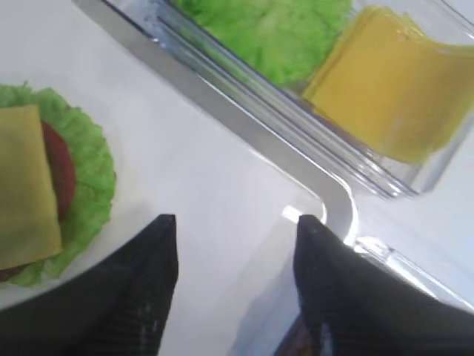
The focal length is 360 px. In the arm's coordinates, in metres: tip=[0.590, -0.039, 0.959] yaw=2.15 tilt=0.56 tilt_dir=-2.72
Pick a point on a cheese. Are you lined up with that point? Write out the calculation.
Cheese: pixel (30, 233)
Where the gripper would land: (218, 235)
Gap right in the picture ≈ -0.101 m
Gap up in the picture ≈ 0.001 m
Picture right, in the arm's axes = (cos(yaw), sin(yaw)) = (cos(2.15), sin(2.15)) = (-0.547, 0.837)
Picture up, in the arm's axes = (-sin(yaw), cos(yaw)) = (-0.837, -0.547)
Move = gap right × picture right + gap up × picture up = -0.101 × (-0.547, 0.837) + 0.001 × (-0.837, -0.547) = (0.054, -0.085) m
Goal = tip + move = (0.590, -0.039) + (0.054, -0.085) = (0.644, -0.124) m
Length of the move = √(0.054² + (-0.085)²) = 0.101 m
Lined up (within 0.02 m)? 0.101 ≥ 0.02, so no
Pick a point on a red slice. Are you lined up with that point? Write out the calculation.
Red slice: pixel (61, 166)
Where the gripper would land: (218, 235)
Gap right in the picture ≈ -0.090 m
Gap up in the picture ≈ 0.039 m
Picture right, in the arm's axes = (cos(yaw), sin(yaw)) = (cos(2.15), sin(2.15)) = (-0.547, 0.837)
Picture up, in the arm's axes = (-sin(yaw), cos(yaw)) = (-0.837, -0.547)
Move = gap right × picture right + gap up × picture up = -0.090 × (-0.547, 0.837) + 0.039 × (-0.837, -0.547) = (0.017, -0.097) m
Goal = tip + move = (0.590, -0.039) + (0.017, -0.097) = (0.607, -0.136) m
Length of the move = √(0.017² + (-0.097)²) = 0.098 m
Lined up (within 0.02 m)? 0.098 ≥ 0.02, so no
